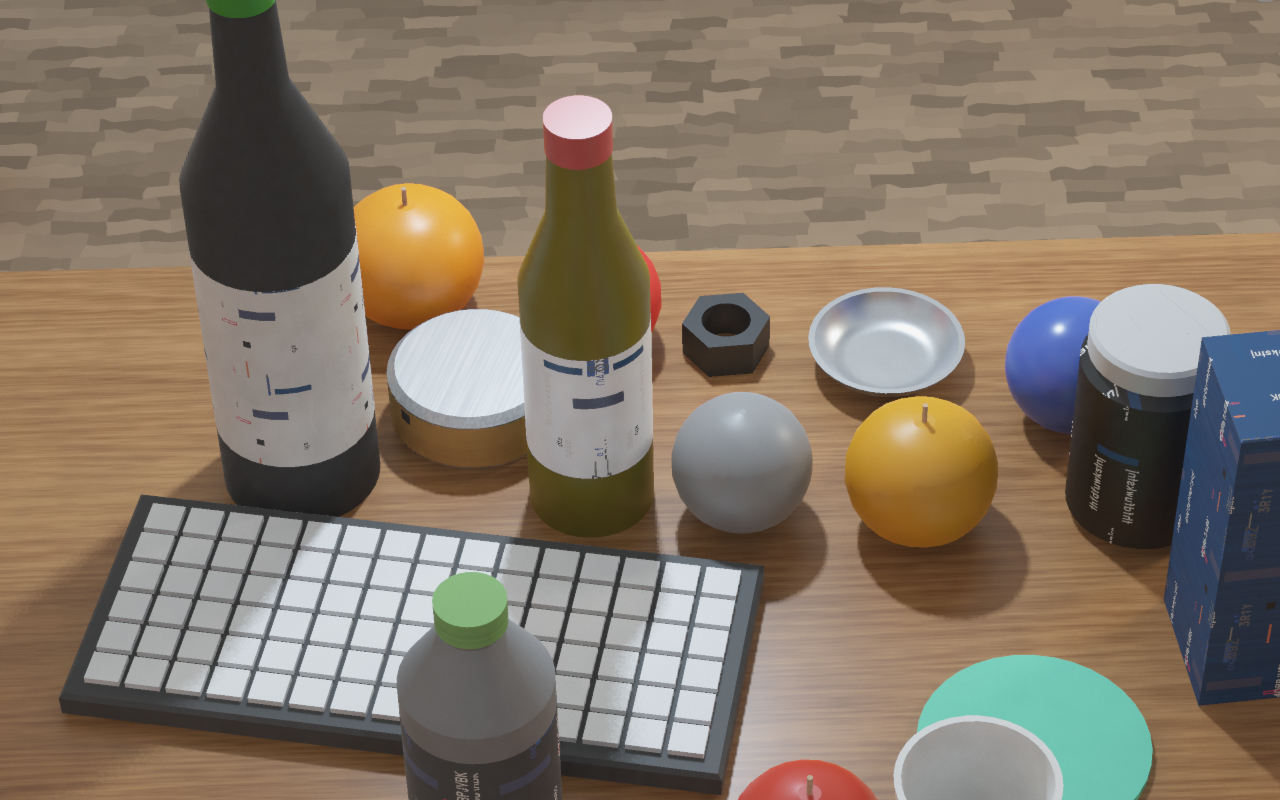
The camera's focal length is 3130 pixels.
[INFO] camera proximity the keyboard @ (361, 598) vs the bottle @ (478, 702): The bottle
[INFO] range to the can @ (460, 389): 5.0ft
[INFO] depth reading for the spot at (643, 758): 4.5ft
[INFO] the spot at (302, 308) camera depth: 4.6ft
